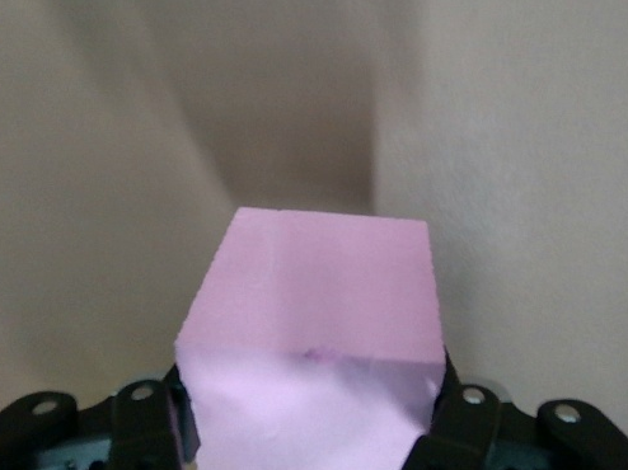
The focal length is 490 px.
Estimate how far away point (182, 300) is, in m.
0.255
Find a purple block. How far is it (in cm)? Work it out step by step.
Pixel: (310, 347)
Endpoints: (177, 341), (441, 341)
Apparent size = 441 - 177 = 264 px
Actual size ≈ 6.0 cm
Depth = focal length × actual size / apparent size = 490 × 6.0 / 264 = 11.1 cm
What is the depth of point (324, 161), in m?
0.221
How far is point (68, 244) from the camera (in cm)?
24.3
